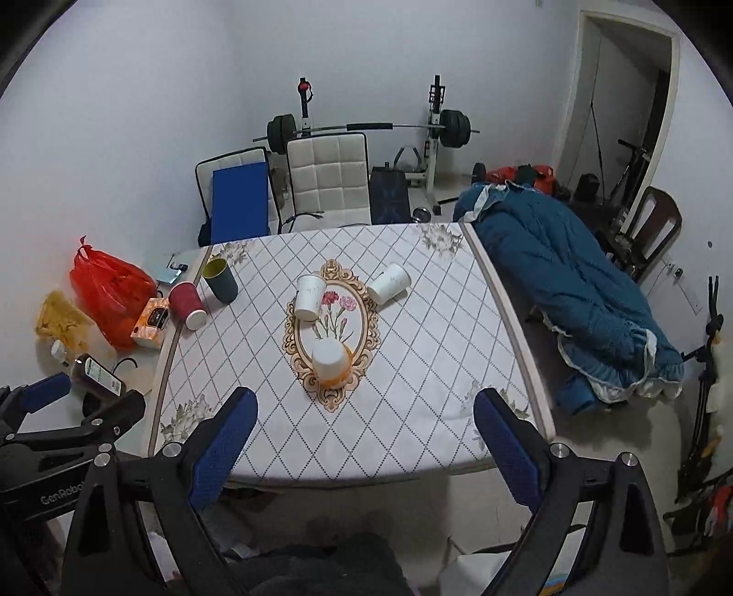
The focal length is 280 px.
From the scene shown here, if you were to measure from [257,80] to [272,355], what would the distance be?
7.547ft

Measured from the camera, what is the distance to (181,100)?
0.872 metres

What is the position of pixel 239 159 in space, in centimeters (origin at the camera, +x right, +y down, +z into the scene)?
(-63.2, -76.7, 118.1)

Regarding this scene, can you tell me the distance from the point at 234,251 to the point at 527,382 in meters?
0.886

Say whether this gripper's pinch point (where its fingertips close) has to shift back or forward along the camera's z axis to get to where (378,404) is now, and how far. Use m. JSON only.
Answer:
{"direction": "forward", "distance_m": 0.393}

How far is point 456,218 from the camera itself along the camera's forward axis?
1895 millimetres

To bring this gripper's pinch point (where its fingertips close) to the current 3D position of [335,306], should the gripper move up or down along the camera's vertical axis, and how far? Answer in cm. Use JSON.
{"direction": "up", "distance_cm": 4.6}

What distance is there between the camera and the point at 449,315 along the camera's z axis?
64.4 cm

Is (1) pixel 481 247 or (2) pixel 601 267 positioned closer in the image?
(1) pixel 481 247

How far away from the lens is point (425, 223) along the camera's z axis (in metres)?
0.863

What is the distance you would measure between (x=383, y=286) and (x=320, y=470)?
40.7cm

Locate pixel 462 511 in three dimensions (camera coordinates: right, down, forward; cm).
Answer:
(41.3, 83.9, 91.0)

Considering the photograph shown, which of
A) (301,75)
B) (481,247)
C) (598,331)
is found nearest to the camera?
(481,247)

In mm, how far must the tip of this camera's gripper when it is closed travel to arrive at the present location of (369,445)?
401

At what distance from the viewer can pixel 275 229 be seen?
139.1 centimetres

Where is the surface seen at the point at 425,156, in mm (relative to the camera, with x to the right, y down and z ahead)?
(532, -1333, 2143)

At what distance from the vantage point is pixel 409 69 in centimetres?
163.9

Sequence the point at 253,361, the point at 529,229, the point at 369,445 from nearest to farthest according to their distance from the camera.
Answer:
the point at 369,445 → the point at 253,361 → the point at 529,229

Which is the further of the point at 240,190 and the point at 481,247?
the point at 240,190

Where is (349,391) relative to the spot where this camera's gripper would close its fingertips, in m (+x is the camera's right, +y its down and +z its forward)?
(-0.030, 0.121, 0.411)

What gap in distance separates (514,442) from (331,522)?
116.7 centimetres

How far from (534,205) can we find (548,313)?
2.639 feet

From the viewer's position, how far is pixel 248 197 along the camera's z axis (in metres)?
1.208

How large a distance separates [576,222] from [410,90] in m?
1.652

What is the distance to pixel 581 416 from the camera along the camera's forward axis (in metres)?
1.067

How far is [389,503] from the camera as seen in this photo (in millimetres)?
958

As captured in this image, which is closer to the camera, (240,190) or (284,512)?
(284,512)
